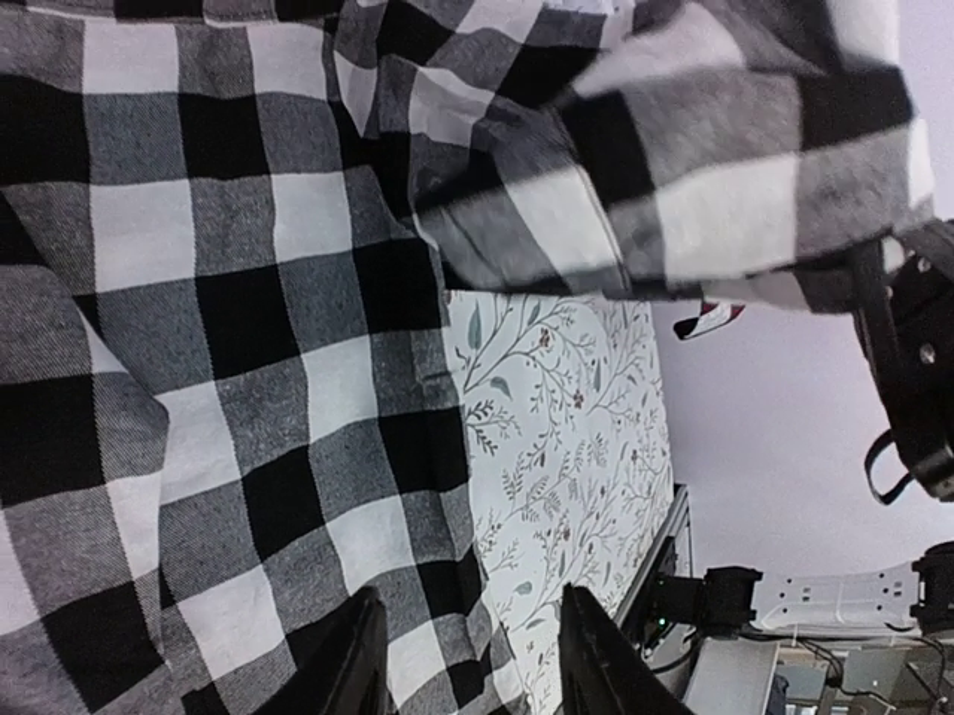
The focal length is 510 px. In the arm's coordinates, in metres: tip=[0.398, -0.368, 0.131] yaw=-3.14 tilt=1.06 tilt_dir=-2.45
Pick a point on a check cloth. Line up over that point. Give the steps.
Check cloth: at (233, 450)
Going straight down, the gripper lands at: (211, 518)
Gap right in the image ≈ 0.009 m
Gap up in the image ≈ 0.025 m
Image right, in the arm's axes = (cos(yaw), sin(yaw)) = (cos(-3.14), sin(-3.14)) = (-1.000, -0.002)
Image up, in the arm's axes = (-sin(yaw), cos(yaw)) = (0.002, -1.000)
Move = gap right × image right + gap up × image up = 0.009 × (-1.000, -0.002) + 0.025 × (0.002, -1.000) = (-0.009, -0.025) m
Goal = tip + move = (0.398, -0.368) + (-0.009, -0.025) = (0.389, -0.393) m
Distance to move = √((-0.009)² + (-0.025)²) = 0.027 m
Already lined up (within 0.02 m)? 0.027 ≥ 0.02, so no
